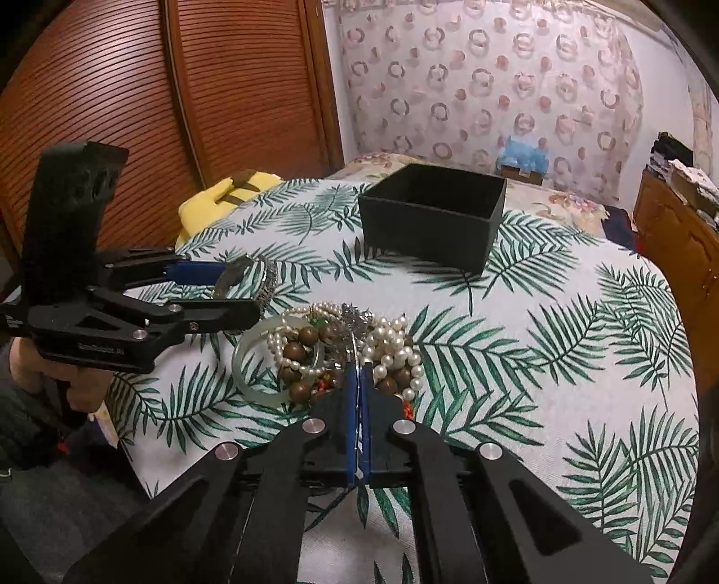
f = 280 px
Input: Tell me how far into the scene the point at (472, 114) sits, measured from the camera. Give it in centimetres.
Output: ~153cm
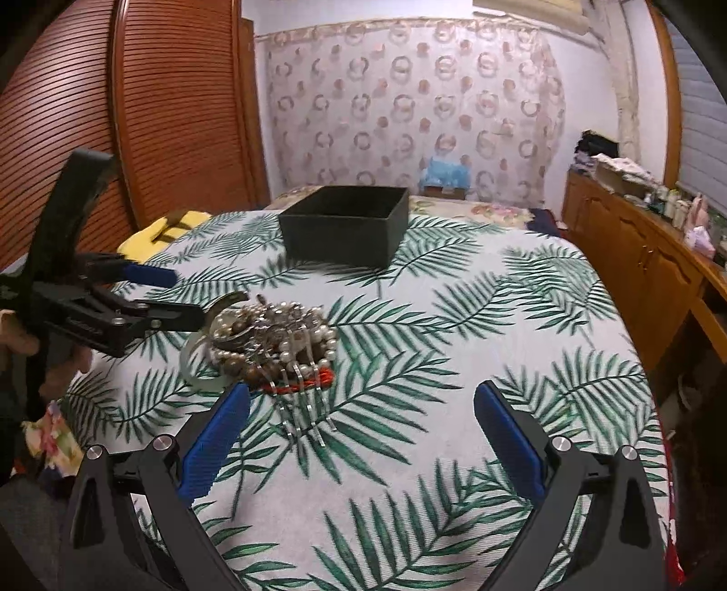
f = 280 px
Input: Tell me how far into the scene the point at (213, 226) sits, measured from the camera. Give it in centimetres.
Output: ~47cm
